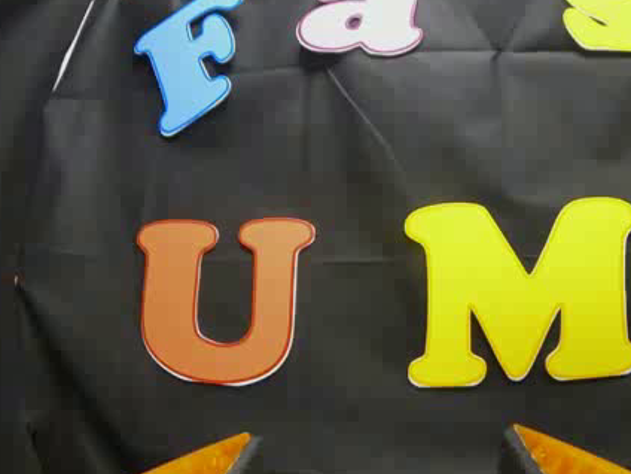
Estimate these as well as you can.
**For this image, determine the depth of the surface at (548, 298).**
57.8 cm

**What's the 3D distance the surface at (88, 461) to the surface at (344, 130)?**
80.5 cm

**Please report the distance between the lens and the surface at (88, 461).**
71.3 cm

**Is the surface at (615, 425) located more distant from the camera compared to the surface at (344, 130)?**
No

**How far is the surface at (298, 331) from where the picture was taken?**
66.1 cm

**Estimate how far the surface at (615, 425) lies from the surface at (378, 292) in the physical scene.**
41.1 cm

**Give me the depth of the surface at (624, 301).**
54.1 cm

